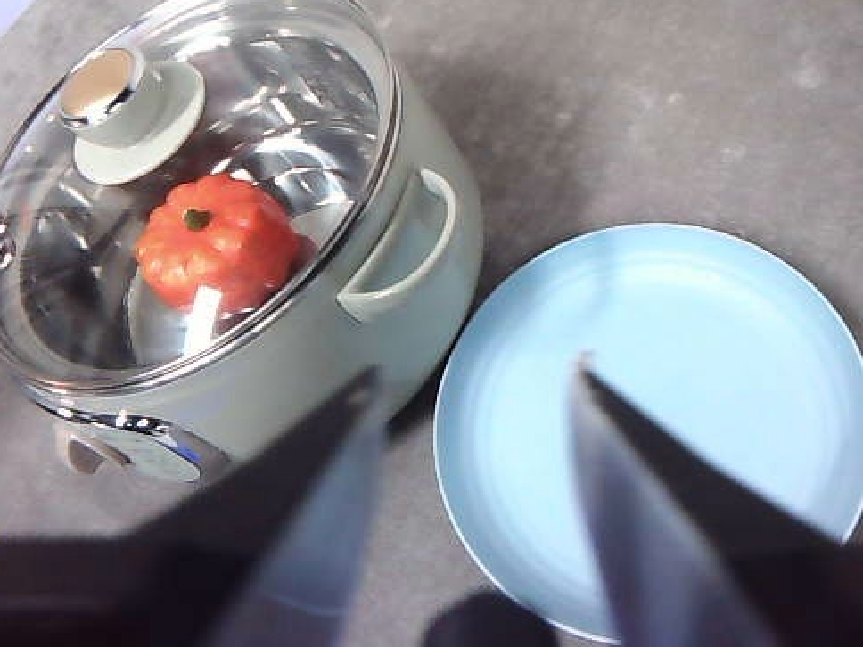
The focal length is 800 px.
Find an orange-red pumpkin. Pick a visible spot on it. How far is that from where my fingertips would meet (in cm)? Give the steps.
Where the fingertips would meet: at (477, 386), depth ≈ 13.4 cm
Orange-red pumpkin: at (220, 239), depth ≈ 40.4 cm
Ahead = object depth − fingertip depth = 40.4 − 13.4 = 27.0 cm
Right of the fingertips ≈ -12.9 cm
Down from the fingertips ≈ -2.2 cm
Total distance = √(ahead² + right² + down²) = √(27.0² + (-12.9)² + (-2.2)²) = 30.0 cm
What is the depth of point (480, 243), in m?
0.441
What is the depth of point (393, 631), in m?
0.384
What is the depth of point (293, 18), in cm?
43.5
